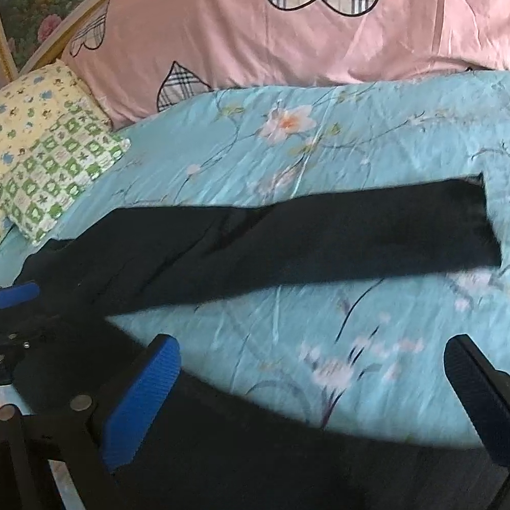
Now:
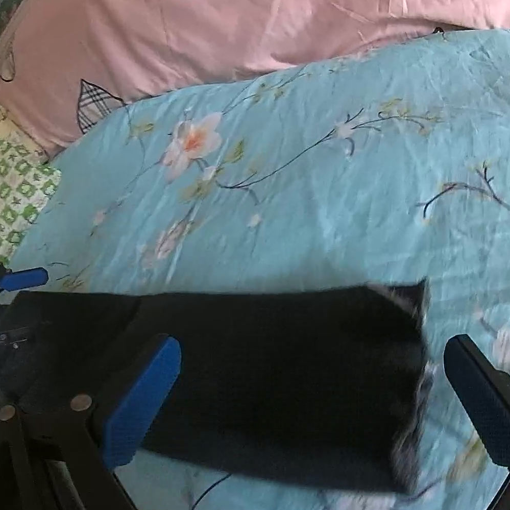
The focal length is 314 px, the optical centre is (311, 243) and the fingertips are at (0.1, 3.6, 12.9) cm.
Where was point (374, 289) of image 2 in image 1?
[456, 179]
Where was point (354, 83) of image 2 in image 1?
[415, 97]
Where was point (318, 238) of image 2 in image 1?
[412, 168]
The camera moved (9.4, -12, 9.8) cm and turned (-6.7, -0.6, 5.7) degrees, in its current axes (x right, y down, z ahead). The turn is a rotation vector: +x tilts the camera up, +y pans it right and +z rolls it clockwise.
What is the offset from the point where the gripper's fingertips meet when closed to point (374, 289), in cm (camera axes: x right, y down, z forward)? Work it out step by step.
Match in image 1: (456, 179)
Lens distortion: too large to triangulate
Estimated depth ≈ 14.5 cm
Right of the camera = (x − centre x) × depth / focal length = (374 − 311) × 14.5 / 314 = 2.9 cm
Down from the camera = (y − centre y) × depth / focal length = (289 − 243) × 14.5 / 314 = 2.1 cm
From the fingertips = (right, down, depth) − fingertips = (2.9, 2.1, 14.5) − (0.1, 3.6, 12.9) = (2.8, -1.5, 1.6) cm
Is that point where the fingertips would close? no
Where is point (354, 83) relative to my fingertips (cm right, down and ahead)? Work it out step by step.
Match in image 1: (415, 97)
Lens distortion: too large to triangulate
Estimated depth ≈ 29.7 cm
Right of the camera ≈ 4.4 cm
Down from the camera ≈ -16.8 cm
From the fingertips = (right, down, depth) − fingertips = (4.4, -16.8, 29.7) − (0.1, 3.6, 12.9) = (4.3, -20.4, 16.8) cm
Is that point where the fingertips would close? no
